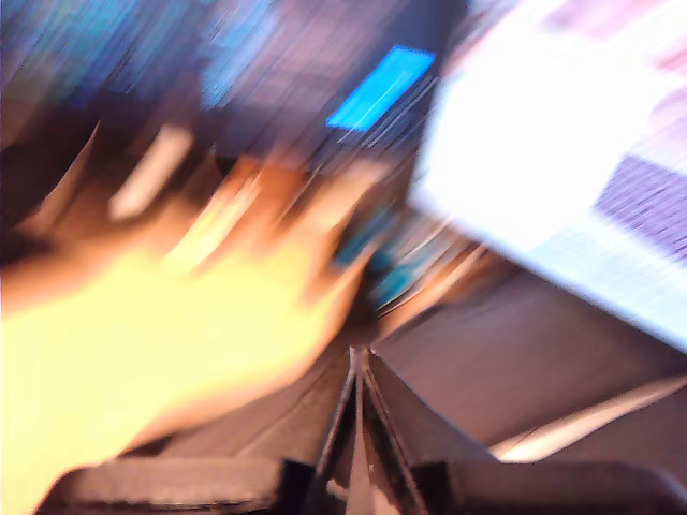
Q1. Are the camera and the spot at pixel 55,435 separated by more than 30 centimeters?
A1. Yes.

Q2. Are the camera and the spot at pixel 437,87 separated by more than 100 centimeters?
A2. No.

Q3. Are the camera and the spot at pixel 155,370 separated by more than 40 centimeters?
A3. Yes.

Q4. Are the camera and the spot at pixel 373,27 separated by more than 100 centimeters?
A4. No.

